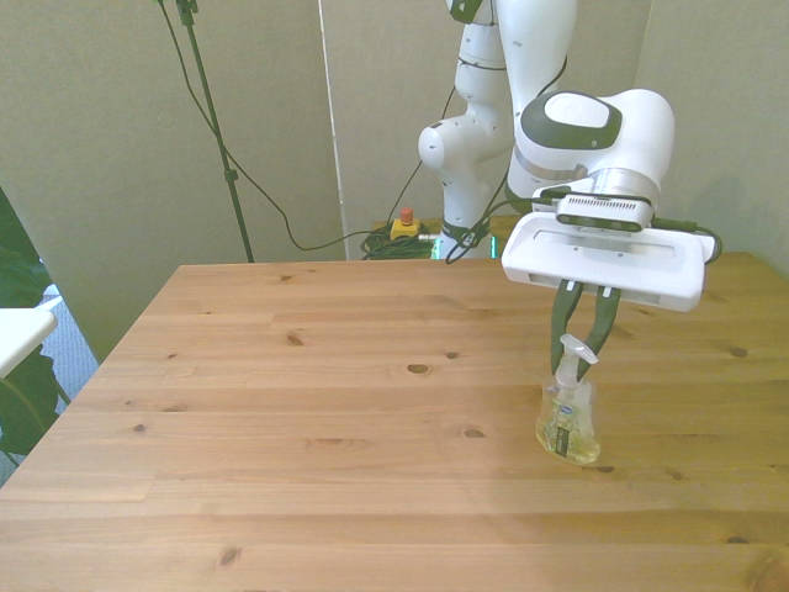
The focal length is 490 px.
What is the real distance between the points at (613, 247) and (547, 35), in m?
0.331
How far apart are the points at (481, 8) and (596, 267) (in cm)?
42.0
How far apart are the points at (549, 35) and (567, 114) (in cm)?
19.1
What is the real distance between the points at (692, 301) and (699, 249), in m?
0.052
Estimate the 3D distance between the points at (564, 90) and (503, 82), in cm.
16.8
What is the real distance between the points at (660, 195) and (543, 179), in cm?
12.9
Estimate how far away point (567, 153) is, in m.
0.538
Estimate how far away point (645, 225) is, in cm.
50.8
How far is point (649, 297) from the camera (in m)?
0.496
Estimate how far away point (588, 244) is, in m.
0.521
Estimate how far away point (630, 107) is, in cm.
54.6
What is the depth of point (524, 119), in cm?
55.6
